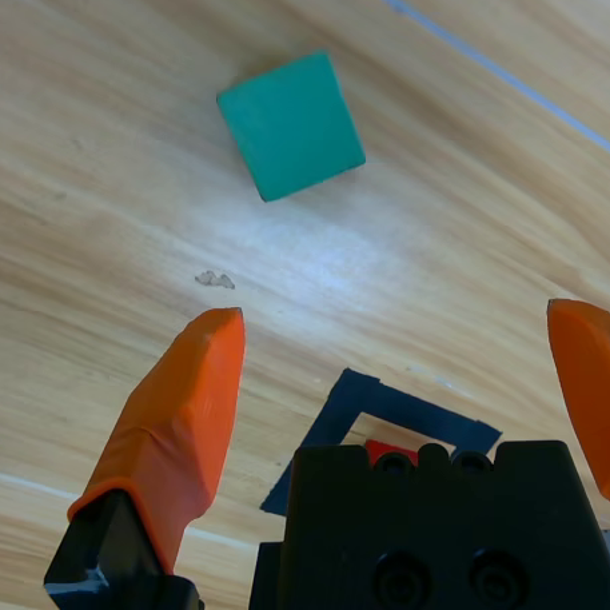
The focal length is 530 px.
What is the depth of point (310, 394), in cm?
27.1
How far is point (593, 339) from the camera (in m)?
0.116
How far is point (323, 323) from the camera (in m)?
0.256
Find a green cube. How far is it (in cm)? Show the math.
Location: (291, 123)
Edge pixels: (269, 70), (316, 183)
Span in pixels = √((316 − 269)² + (183 − 70)²) = 122 px
Real span ≈ 4.0 cm
Distance from the camera = focal length × real span / span in pixels = 530 × 4.0 / 122 = 17.4 cm
